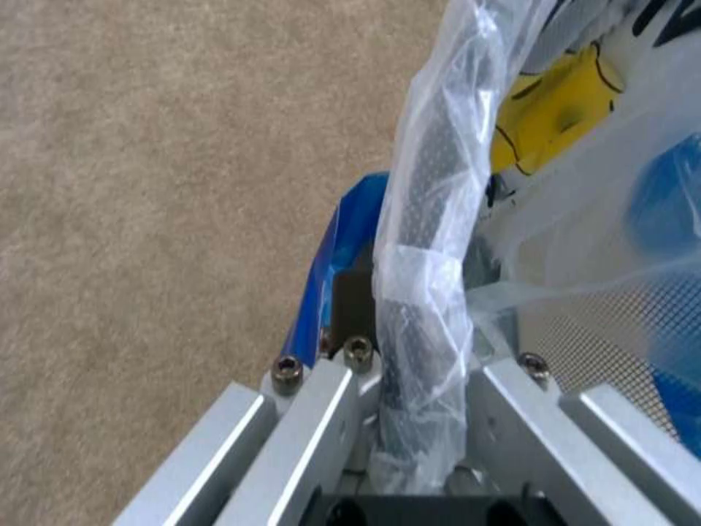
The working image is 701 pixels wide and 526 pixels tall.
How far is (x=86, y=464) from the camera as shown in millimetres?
310

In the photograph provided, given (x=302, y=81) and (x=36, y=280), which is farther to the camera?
(x=302, y=81)

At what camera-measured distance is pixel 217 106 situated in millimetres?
418

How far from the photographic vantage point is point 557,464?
0.067 metres

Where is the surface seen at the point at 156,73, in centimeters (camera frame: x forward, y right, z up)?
(40.3, -22.2, 16.5)

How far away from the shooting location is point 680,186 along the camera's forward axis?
153 millimetres

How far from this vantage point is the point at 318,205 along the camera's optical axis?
1.417 feet

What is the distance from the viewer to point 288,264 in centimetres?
40.5

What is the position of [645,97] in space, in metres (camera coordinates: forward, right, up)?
(0.150, 0.124, 0.053)

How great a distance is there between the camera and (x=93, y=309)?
0.336 meters

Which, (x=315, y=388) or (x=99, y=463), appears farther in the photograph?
(x=99, y=463)

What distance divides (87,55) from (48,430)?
0.955 feet

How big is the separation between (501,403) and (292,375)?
0.052m

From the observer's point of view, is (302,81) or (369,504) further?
(302,81)

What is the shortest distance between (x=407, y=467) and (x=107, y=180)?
0.391 m

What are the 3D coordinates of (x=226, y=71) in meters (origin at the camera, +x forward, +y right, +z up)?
(0.431, -0.151, 0.177)

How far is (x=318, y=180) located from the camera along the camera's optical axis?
1.440 feet

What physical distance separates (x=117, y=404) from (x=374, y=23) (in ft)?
1.576

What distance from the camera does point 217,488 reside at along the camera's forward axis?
0.070m

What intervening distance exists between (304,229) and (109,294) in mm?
203

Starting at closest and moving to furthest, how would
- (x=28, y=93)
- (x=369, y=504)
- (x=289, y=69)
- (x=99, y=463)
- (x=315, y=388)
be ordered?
(x=369, y=504) → (x=315, y=388) → (x=99, y=463) → (x=28, y=93) → (x=289, y=69)

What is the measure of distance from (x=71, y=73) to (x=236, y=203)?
0.198m

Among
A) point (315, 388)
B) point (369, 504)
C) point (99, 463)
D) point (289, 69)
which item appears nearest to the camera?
point (369, 504)
